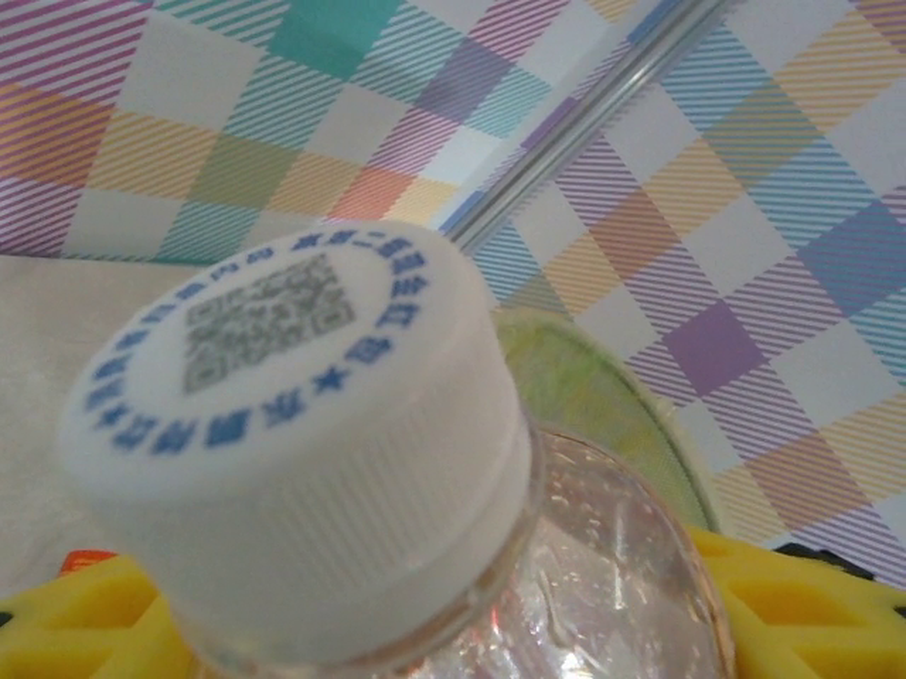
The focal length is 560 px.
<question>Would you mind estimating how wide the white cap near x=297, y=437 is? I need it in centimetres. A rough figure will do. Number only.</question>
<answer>4</answer>
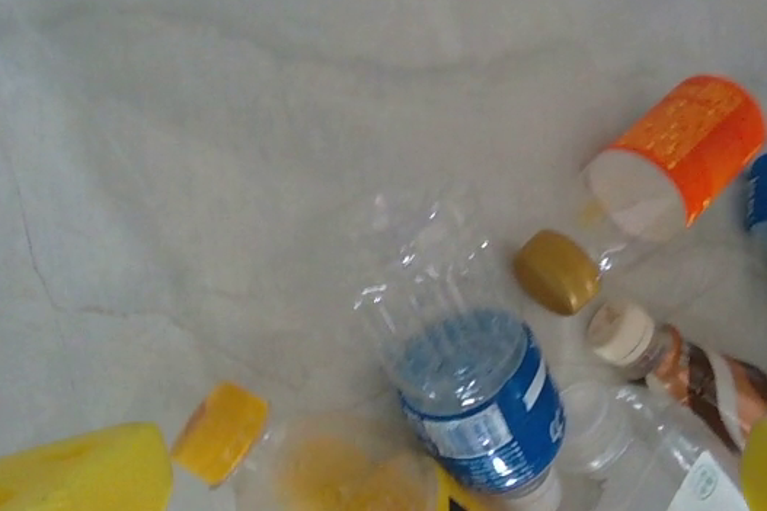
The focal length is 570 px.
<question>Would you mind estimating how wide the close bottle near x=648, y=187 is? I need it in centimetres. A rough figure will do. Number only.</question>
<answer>5</answer>
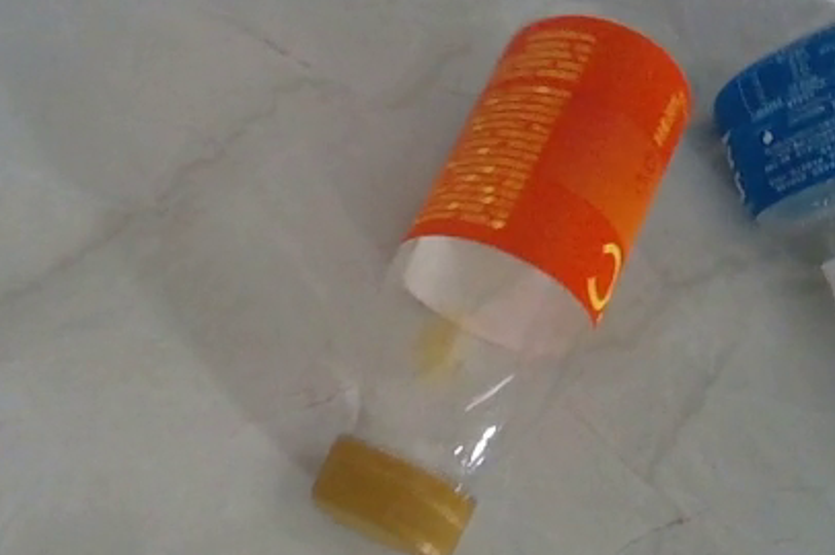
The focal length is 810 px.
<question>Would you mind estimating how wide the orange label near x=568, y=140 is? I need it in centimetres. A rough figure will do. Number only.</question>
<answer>5</answer>
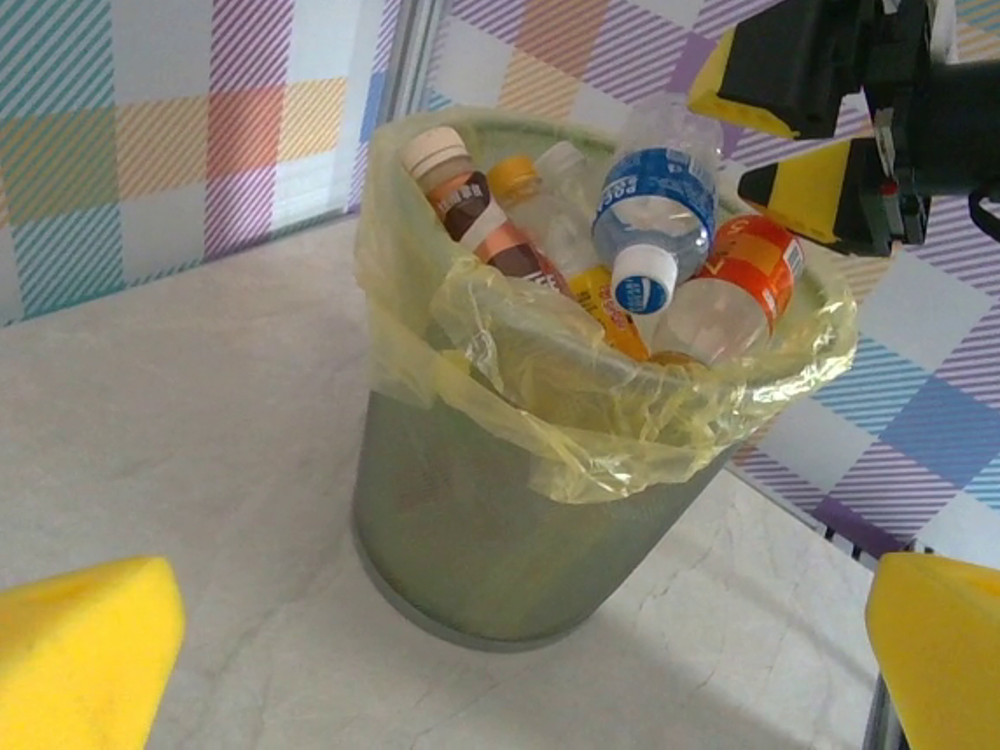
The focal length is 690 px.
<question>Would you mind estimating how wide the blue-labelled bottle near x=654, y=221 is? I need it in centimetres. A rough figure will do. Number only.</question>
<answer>6</answer>
